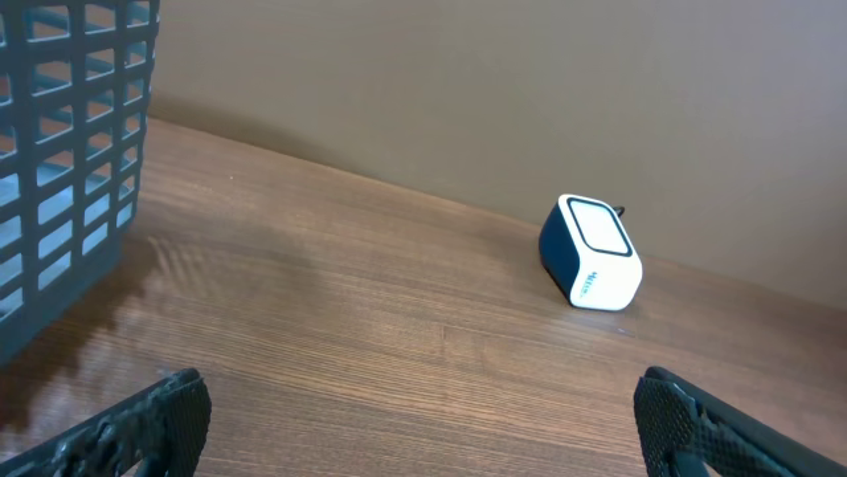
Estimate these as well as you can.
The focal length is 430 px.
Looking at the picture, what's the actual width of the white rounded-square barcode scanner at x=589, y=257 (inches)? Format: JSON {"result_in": 4.1}
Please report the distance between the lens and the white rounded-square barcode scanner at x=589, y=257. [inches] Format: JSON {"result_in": 18.4}
